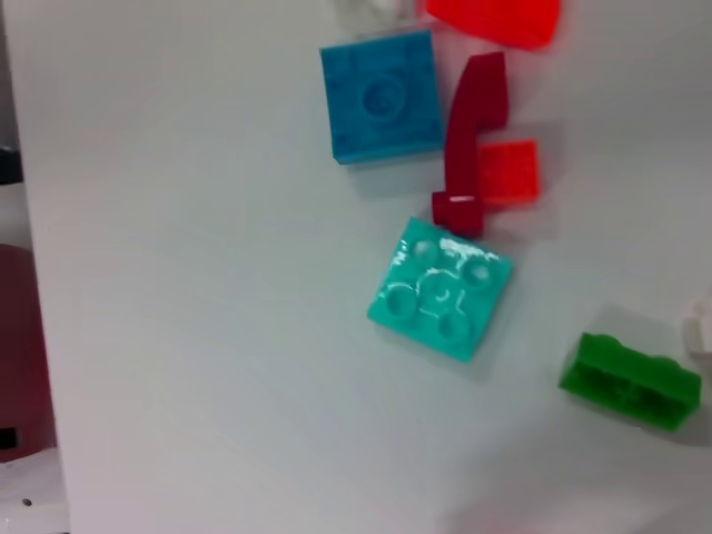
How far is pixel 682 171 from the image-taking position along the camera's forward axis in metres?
0.190

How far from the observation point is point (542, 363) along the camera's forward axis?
192 mm

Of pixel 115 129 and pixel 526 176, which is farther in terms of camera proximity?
pixel 115 129

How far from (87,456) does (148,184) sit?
8.6 centimetres

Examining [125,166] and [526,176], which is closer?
[526,176]

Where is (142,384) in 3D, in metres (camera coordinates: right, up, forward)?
(-0.067, -0.035, 0.207)

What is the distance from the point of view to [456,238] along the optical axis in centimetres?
18.9

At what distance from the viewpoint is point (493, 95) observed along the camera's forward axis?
18.7 centimetres

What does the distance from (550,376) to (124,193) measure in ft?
0.462

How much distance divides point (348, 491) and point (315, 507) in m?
0.011

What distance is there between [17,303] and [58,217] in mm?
420

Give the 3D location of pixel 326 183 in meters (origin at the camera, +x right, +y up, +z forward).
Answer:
(-0.011, 0.027, 0.205)

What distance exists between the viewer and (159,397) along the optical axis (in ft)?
0.677

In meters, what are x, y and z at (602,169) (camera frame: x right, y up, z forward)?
(0.068, 0.029, 0.193)

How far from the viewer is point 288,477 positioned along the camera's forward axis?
0.652ft

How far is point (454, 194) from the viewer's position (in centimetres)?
18.5

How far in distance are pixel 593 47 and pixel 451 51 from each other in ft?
0.133

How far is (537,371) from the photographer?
192 mm

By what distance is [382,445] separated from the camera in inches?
7.72
